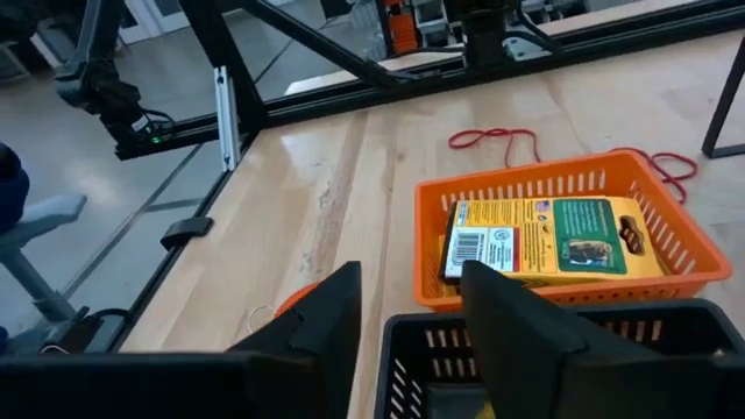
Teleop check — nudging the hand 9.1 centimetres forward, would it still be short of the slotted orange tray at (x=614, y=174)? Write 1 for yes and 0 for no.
1
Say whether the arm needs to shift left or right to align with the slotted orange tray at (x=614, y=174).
right
